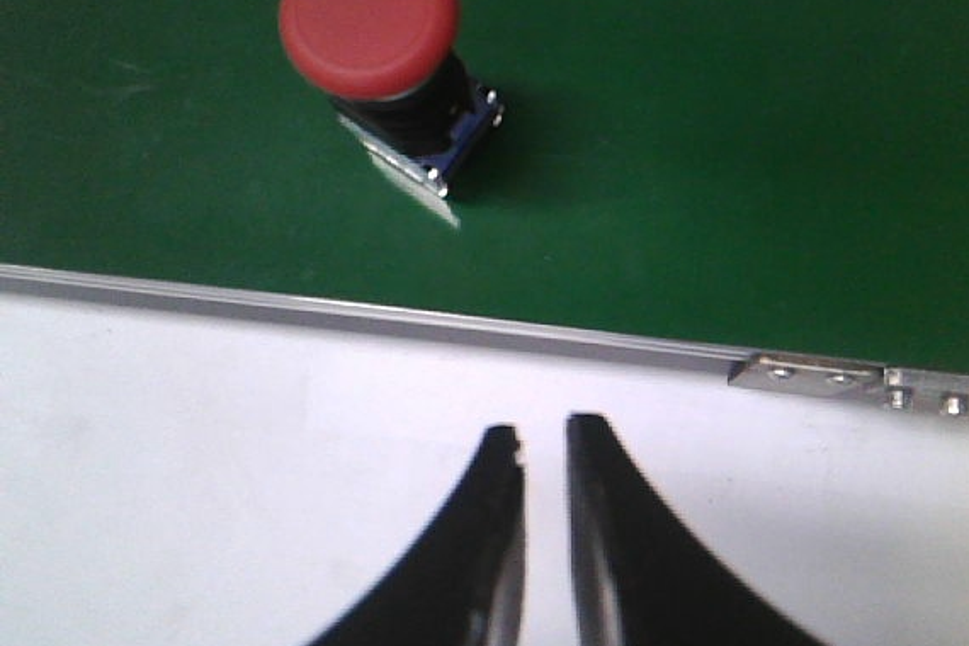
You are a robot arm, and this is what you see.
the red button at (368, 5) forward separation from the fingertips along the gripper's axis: 80 mm
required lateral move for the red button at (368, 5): Left
